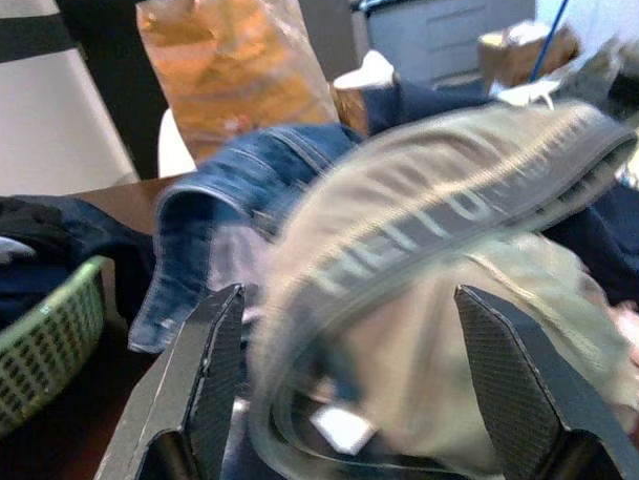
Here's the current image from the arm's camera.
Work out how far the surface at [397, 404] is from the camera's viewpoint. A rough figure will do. 0.15m
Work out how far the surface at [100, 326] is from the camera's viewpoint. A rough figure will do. 0.39m
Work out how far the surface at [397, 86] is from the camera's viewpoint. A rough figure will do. 0.28m
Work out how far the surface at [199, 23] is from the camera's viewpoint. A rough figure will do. 0.40m
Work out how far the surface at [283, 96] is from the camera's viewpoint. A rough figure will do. 0.48m
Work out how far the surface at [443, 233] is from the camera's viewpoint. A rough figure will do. 0.18m
